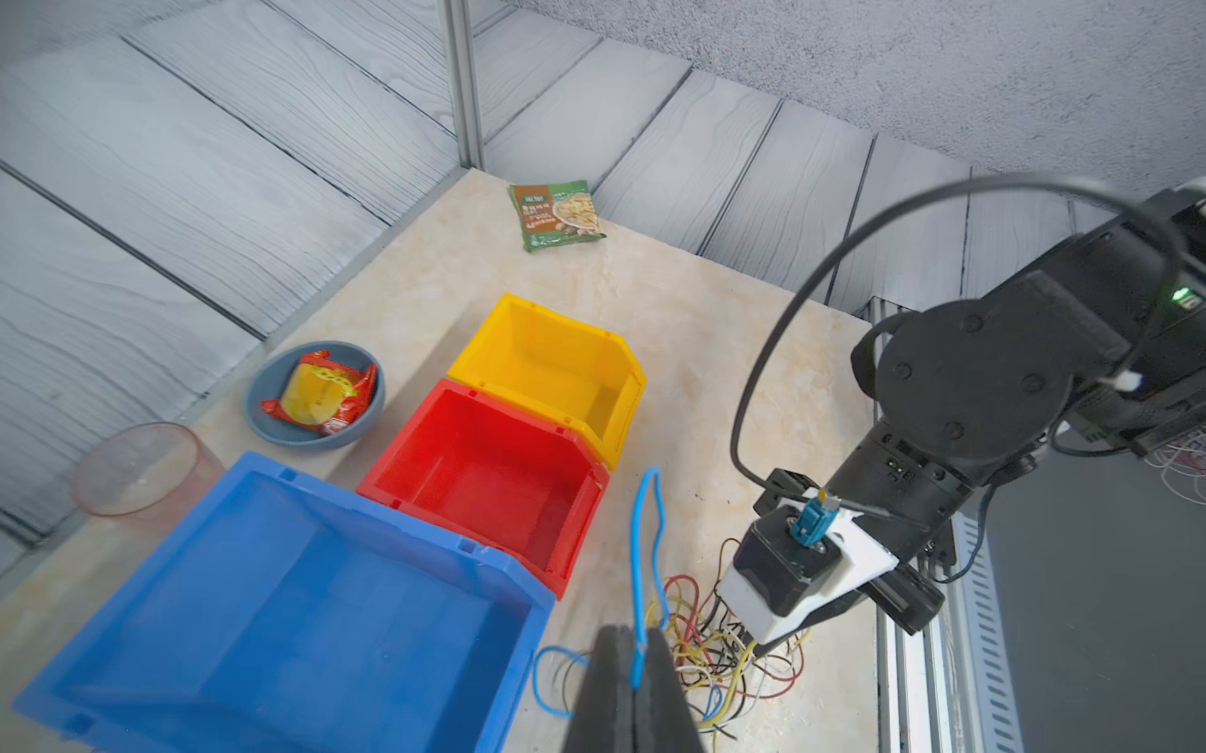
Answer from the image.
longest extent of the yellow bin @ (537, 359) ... 7 inches
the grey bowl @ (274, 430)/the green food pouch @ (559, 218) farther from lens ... the green food pouch
